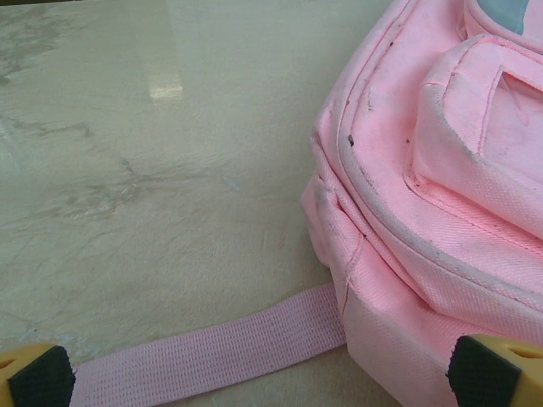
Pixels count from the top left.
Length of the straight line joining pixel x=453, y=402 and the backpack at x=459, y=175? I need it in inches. 2.7
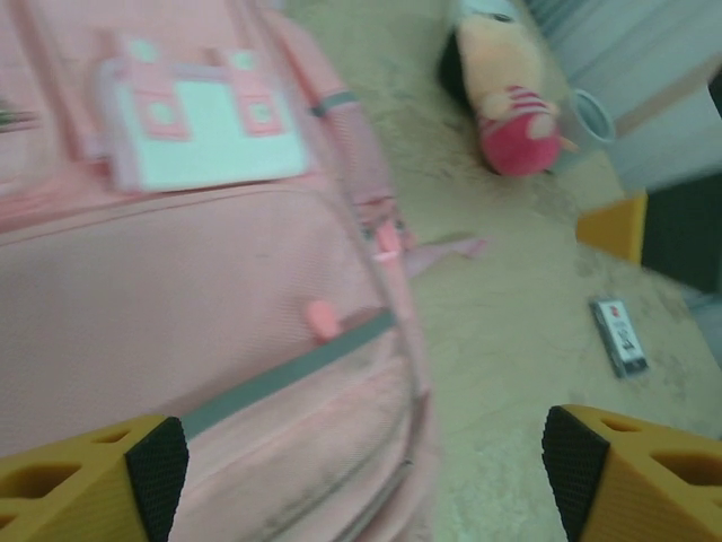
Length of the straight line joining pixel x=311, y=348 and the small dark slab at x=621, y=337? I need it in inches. 16.5
